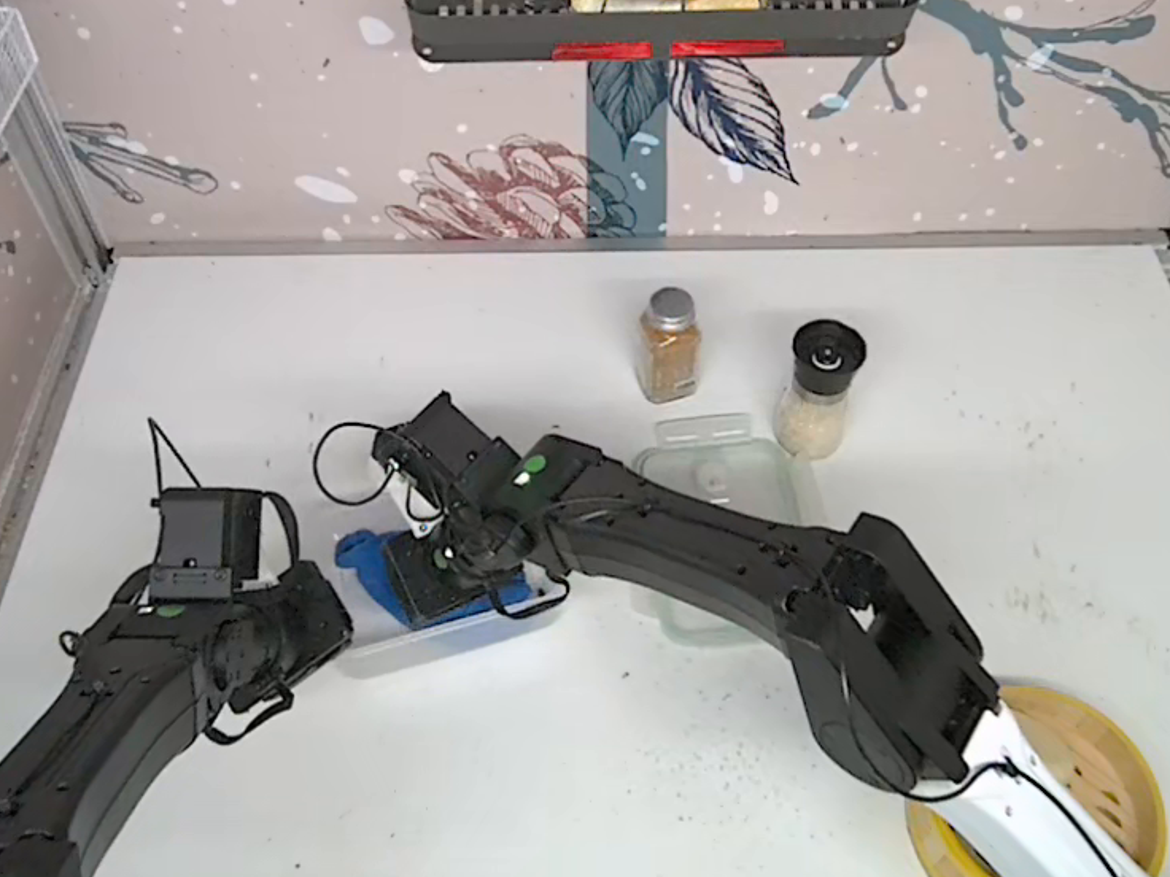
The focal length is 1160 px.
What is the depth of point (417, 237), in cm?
126.9
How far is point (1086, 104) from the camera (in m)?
1.180
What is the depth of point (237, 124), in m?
1.171
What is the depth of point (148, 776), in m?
0.570
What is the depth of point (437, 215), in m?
1.257
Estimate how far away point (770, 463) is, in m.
1.056
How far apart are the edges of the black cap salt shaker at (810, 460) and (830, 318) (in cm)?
13.9
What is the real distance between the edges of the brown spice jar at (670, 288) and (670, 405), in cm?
11.1
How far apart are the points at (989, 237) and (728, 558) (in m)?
0.753
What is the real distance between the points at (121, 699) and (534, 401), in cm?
57.7
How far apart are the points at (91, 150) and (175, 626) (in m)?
0.707
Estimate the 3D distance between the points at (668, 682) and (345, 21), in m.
0.668
